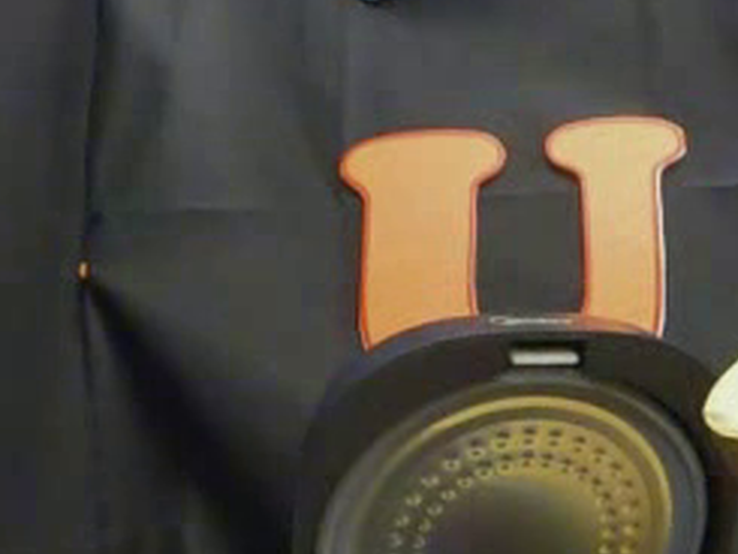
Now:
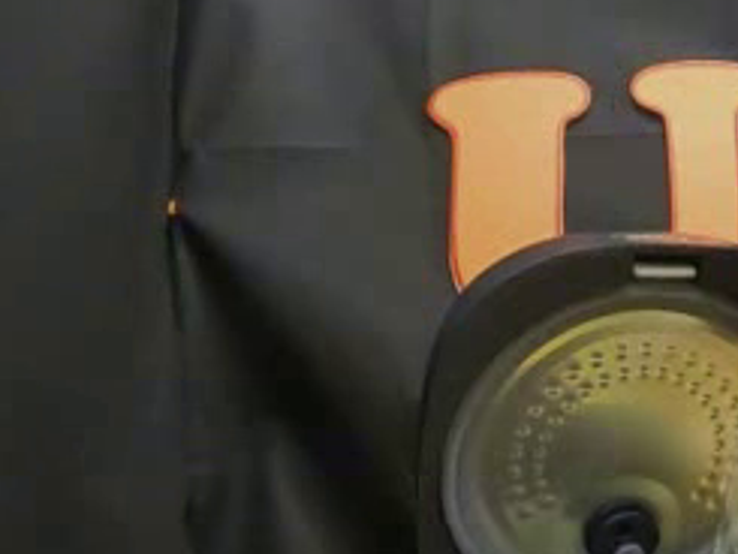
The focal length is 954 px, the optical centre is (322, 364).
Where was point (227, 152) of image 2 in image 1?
[138, 212]
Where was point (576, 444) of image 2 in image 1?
[459, 530]
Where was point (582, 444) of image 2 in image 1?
[465, 530]
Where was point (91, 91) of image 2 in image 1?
[2, 149]
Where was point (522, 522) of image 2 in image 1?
out of view
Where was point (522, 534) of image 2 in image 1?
out of view
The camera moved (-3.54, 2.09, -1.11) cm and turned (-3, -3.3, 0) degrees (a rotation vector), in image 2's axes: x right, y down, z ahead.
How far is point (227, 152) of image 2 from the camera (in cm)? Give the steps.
Match in image 1: (138, 212)
Lens distortion: too large to triangulate
Estimated depth ≈ 94.4 cm
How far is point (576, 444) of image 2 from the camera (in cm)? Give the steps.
Match in image 1: (459, 530)
Lens distortion: too large to triangulate
Estimated depth ≈ 46.0 cm
